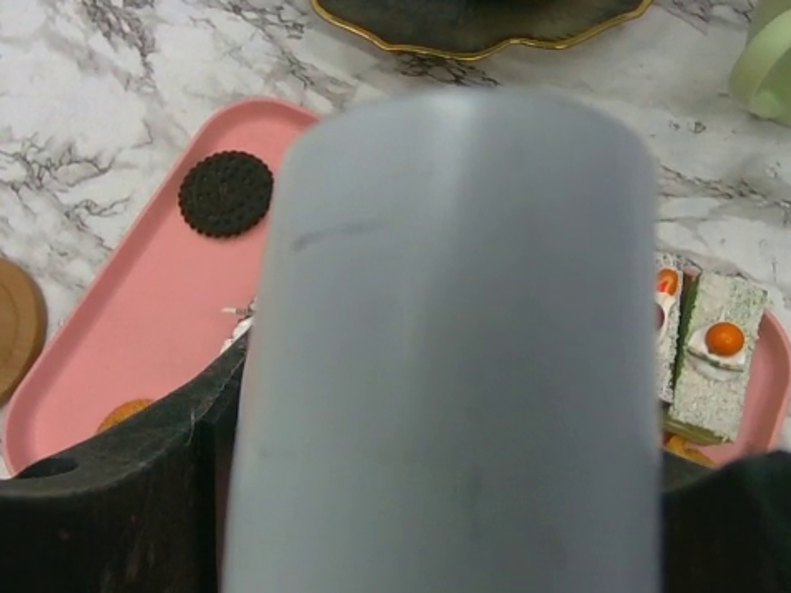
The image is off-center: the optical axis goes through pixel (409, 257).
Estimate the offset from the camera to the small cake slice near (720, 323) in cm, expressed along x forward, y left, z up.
[25.1, -12.1, -2.6]
